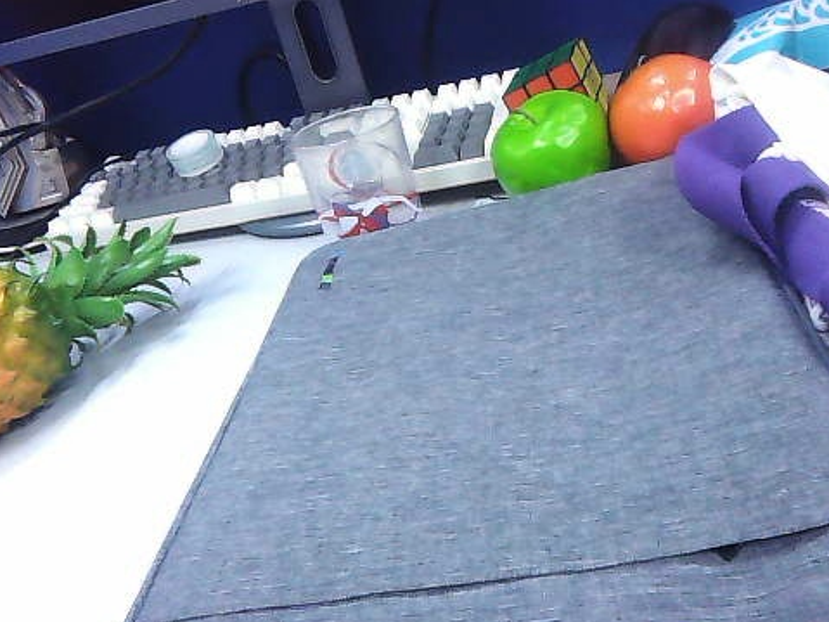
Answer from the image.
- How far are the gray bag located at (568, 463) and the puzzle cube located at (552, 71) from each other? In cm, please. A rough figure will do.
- 37cm.
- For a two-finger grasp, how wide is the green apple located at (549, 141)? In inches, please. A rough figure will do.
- 3in.
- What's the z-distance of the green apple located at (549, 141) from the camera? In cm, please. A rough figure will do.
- 52cm.
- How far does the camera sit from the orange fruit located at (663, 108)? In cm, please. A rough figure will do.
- 49cm.
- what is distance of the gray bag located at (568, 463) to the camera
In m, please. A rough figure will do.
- 0.31m.
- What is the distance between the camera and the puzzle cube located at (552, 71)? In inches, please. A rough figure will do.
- 23in.
